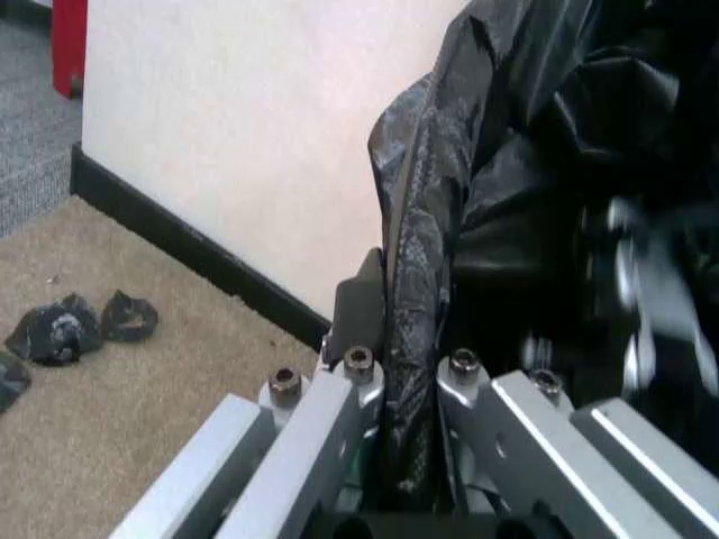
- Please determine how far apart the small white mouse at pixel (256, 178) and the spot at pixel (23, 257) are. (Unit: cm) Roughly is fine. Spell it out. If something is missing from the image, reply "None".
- None
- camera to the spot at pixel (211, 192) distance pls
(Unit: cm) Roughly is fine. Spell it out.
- fifty-one centimetres
